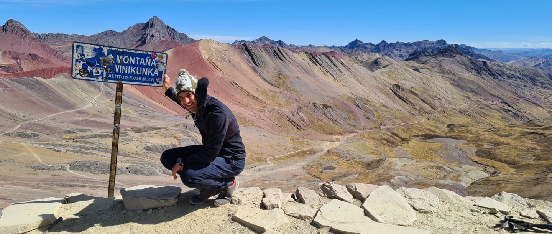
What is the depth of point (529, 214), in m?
5.619
